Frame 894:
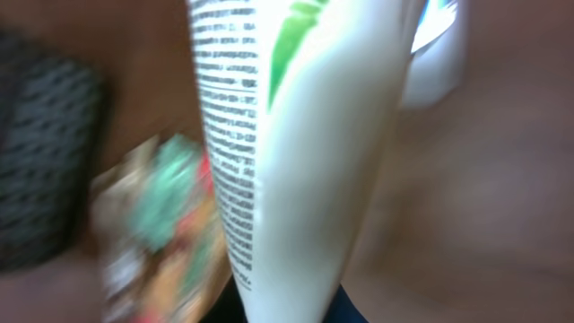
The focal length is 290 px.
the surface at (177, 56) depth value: 45.0 centimetres.
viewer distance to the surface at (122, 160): 46.7 centimetres.
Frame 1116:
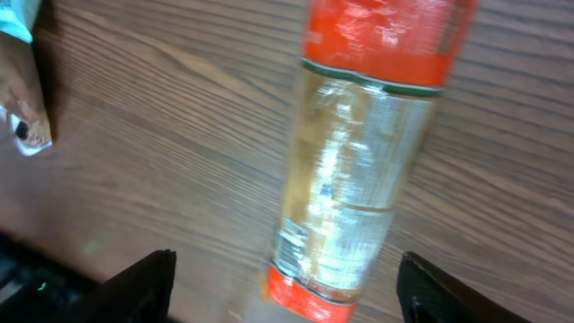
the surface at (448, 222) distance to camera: 21.6 centimetres.
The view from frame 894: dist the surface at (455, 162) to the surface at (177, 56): 40.7 centimetres.
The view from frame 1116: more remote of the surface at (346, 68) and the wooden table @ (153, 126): The wooden table @ (153, 126).
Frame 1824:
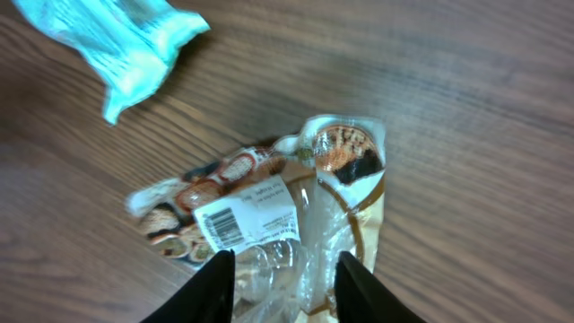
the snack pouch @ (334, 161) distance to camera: 16.5 centimetres.
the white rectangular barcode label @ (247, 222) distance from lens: 15.2 centimetres.
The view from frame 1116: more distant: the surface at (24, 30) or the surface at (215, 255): The surface at (215, 255).
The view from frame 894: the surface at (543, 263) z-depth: 22.8 centimetres.
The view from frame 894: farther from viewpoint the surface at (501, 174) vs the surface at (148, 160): The surface at (148, 160).
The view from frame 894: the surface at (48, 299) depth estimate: 50.0 centimetres.
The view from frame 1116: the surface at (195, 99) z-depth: 23.5 centimetres.
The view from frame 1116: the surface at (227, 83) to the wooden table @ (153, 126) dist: 8.8 centimetres.
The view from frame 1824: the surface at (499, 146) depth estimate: 17.0 centimetres.
